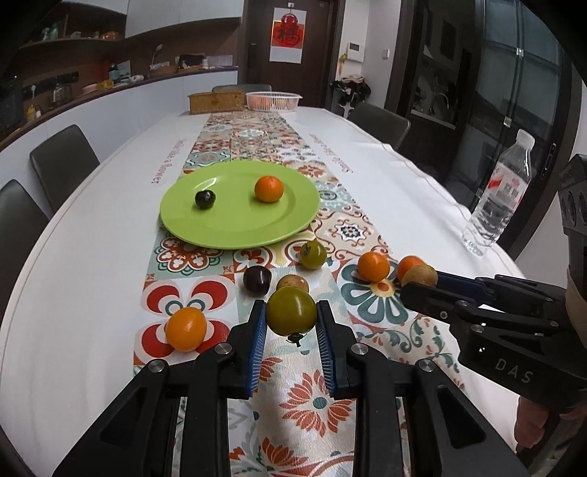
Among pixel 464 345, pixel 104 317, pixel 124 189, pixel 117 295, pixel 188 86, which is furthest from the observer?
pixel 188 86

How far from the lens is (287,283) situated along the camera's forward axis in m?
0.19

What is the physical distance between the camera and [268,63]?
5.574ft

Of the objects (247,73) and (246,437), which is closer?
(246,437)

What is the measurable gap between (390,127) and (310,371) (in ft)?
2.57

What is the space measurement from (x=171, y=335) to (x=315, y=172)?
0.36m

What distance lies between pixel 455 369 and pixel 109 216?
1.621 feet

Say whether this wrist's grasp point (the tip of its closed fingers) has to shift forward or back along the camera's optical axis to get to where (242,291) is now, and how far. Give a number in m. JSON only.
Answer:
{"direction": "forward", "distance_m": 0.076}

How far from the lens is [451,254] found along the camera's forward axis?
0.28m

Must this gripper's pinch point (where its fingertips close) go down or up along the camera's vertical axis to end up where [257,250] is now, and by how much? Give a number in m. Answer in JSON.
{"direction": "up", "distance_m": 0.033}

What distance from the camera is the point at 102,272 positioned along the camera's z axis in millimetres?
197

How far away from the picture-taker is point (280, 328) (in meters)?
0.11

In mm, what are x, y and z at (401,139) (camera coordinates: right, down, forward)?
(359, -354, 605)

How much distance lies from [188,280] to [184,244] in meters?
0.06

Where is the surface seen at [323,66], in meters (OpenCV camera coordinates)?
(0.341, -1.938, 1.804)

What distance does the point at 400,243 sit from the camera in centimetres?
28.0

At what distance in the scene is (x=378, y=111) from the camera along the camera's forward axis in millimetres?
713

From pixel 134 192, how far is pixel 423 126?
2386mm

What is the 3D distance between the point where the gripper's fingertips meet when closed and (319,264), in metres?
0.10

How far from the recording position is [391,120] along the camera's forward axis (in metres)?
0.65

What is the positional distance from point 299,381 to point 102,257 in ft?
0.89

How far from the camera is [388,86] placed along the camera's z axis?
4.706ft

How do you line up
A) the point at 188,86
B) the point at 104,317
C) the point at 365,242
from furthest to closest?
1. the point at 188,86
2. the point at 365,242
3. the point at 104,317

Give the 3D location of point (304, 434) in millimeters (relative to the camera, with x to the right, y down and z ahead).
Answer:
(9, 131, 120)

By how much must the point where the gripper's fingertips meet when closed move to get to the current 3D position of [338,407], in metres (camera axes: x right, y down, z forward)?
(0.036, 0.083, 0.006)

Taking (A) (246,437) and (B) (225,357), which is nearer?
(B) (225,357)
